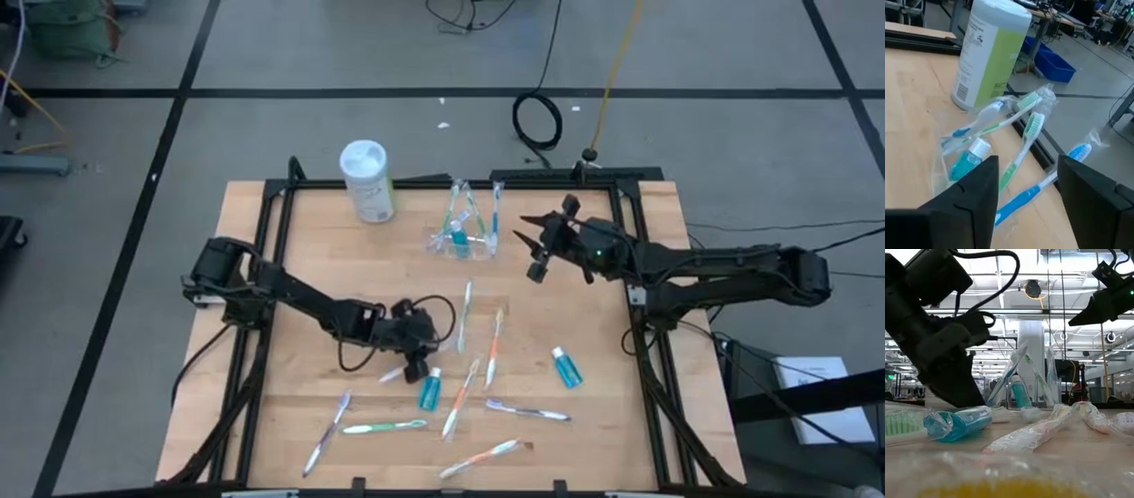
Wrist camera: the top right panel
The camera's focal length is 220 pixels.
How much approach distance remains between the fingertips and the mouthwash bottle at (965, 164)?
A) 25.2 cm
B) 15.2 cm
B
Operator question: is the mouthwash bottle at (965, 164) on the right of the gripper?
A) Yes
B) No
B
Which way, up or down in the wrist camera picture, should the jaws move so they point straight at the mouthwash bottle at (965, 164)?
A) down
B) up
A
